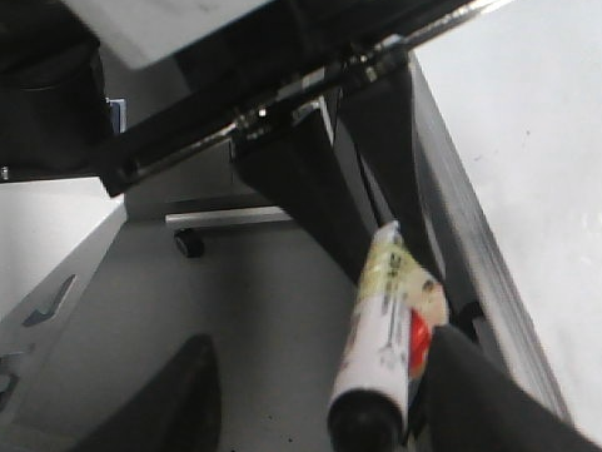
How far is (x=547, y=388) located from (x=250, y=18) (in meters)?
0.213

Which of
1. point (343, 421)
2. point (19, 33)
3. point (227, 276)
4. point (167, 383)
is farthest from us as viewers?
point (227, 276)

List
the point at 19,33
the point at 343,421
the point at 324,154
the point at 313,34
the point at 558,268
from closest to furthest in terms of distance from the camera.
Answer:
the point at 343,421 < the point at 313,34 < the point at 324,154 < the point at 558,268 < the point at 19,33

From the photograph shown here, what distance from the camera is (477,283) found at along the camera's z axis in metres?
0.319

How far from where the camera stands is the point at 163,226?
1402 millimetres

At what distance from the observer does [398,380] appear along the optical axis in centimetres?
12.9

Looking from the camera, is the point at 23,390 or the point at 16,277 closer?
the point at 16,277

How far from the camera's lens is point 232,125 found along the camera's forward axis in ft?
0.619

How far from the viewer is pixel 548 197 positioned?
311 mm

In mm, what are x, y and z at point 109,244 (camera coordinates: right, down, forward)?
(-147, 14, 481)

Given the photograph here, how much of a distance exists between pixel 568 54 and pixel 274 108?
22.2 cm

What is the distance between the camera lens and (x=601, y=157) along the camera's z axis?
0.299 metres

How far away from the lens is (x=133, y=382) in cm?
121.5

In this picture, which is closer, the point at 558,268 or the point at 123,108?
the point at 558,268

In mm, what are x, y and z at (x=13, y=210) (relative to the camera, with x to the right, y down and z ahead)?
(-211, -11, 462)

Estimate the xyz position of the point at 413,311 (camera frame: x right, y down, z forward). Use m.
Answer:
(0.030, 0.023, 0.165)

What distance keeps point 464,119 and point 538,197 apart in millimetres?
74

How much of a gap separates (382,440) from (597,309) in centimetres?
19.6

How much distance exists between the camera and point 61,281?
0.470 meters

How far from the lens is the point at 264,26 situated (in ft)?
0.553

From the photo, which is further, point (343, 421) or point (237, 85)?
point (237, 85)

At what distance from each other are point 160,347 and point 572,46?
1.074 m
